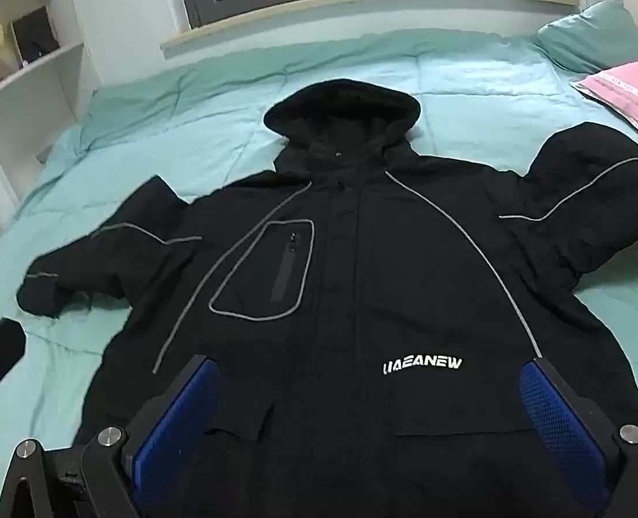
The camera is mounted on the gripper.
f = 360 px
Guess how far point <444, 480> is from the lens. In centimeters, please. Approximately 20.4 centimeters.
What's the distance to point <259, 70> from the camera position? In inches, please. Approximately 36.8 inches.
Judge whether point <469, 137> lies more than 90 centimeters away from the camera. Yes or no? No.
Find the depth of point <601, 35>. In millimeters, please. Approximately 547 millimeters.
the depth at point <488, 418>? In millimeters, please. Approximately 235 millimeters.
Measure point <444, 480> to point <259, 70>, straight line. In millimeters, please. Approximately 1048 millimeters.
